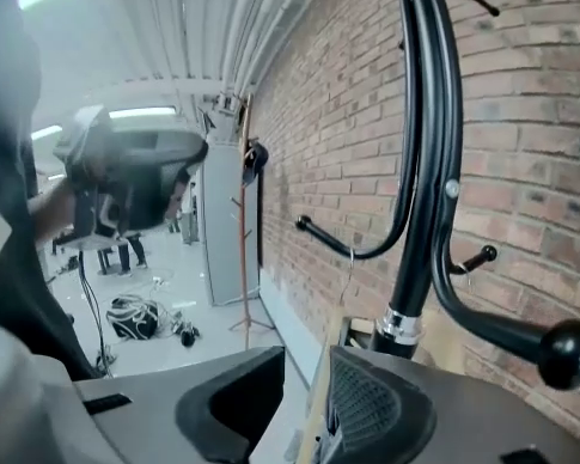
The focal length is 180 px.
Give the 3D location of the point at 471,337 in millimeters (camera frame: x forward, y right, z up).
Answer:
(212, 351, -195)

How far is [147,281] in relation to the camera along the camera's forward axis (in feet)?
7.065

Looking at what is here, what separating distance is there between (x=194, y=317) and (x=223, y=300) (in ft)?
1.106

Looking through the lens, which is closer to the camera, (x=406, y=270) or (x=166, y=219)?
(x=406, y=270)

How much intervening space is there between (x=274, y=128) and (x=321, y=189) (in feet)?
3.146

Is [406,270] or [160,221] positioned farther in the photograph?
[160,221]

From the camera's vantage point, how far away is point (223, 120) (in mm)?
3157

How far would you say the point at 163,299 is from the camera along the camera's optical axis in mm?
1782

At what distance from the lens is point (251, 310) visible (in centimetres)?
174.4

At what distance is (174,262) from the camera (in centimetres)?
285.6

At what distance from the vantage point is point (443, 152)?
0.347 ft

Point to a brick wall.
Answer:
(549, 134)

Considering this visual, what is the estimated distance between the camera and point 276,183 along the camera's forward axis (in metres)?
1.409

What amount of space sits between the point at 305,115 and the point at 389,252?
87.2 centimetres

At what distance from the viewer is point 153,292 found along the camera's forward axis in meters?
1.903

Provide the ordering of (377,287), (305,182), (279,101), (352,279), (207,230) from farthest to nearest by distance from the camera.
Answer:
(207,230) → (279,101) → (305,182) → (352,279) → (377,287)

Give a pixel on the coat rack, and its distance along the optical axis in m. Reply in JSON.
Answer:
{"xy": [419, 193], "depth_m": 0.125}

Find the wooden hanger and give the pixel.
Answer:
(315, 427)

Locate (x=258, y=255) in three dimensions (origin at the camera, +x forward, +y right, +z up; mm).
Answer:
(1965, -342, -250)

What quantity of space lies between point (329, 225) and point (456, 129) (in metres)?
0.672
